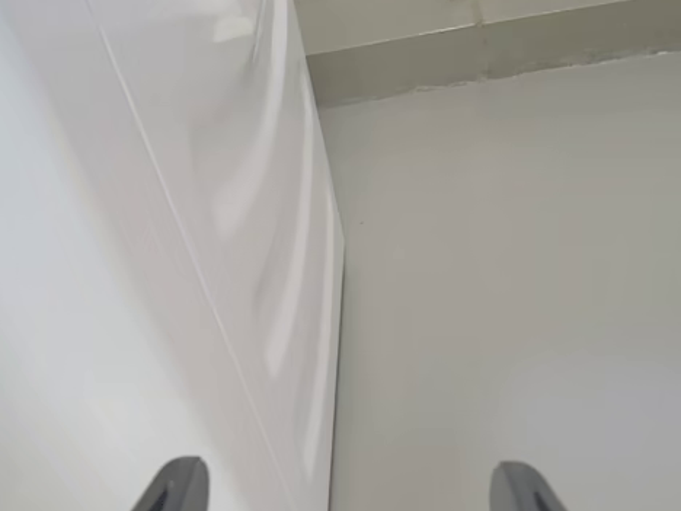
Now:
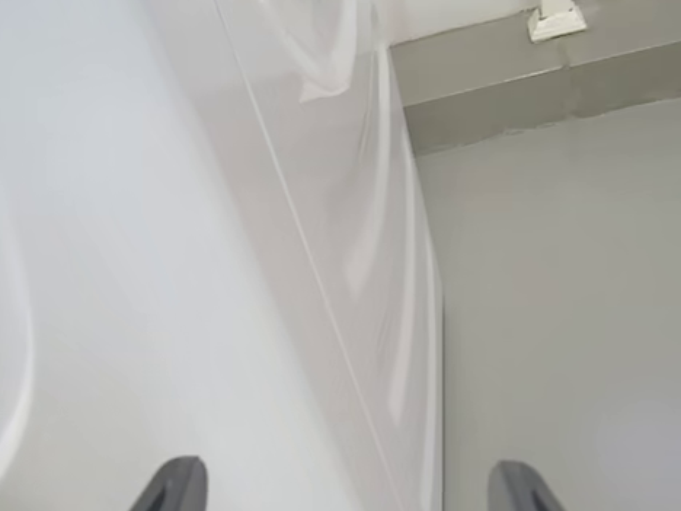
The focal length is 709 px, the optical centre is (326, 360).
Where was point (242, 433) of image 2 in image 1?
[87, 394]
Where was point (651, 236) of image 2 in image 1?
[552, 201]
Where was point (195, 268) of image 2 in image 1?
[11, 188]
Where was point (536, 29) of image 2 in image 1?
out of view
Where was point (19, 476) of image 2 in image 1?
out of view
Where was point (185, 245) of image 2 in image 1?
out of view
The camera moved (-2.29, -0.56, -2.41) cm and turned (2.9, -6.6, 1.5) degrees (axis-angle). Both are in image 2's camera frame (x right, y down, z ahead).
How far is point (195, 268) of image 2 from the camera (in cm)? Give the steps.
Match in image 1: (11, 188)
Lens distortion: small
With the camera's turn undone = (11, 188) rotated by (-2.9, 6.6, -1.5) degrees = (103, 239)
Parallax in x = 103 - 195 = -92 px
Pixels from centre = 103 - 326 = -223 px
Depth = (focal length × move right - pixels from centre × move ahead) / parallax = (709 × (-2.29) - (-223) × (-2.41)) / (-92) = (-1623.61 - 537.43) / (-92) = -2161.04 / (-92) = 23.5 cm
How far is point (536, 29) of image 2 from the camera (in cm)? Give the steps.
Match in image 1: out of view, so can't triangulate
Estimated depth ≈ 91.4 cm
